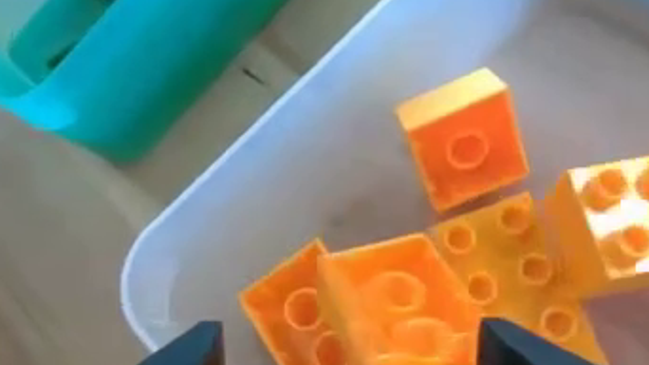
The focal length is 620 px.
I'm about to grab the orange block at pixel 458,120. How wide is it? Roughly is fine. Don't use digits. three centimetres
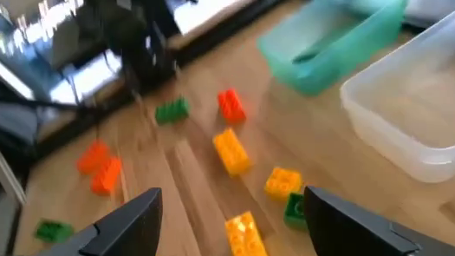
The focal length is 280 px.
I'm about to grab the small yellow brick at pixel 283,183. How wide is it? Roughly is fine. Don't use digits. four centimetres
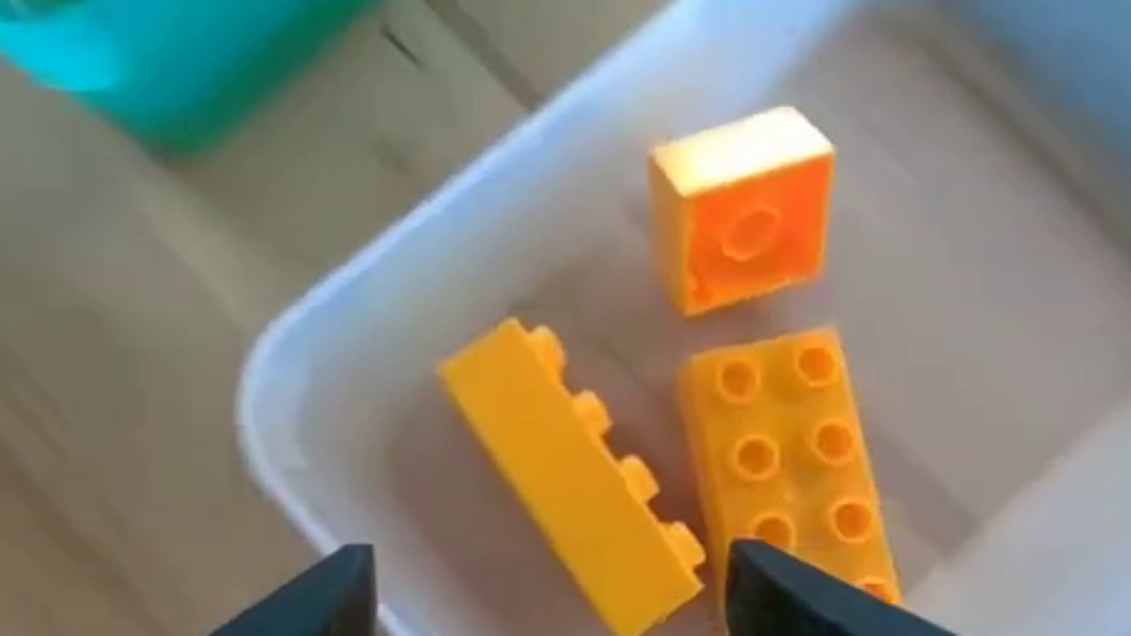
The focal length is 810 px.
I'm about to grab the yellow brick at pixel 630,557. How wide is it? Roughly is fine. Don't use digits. two centimetres
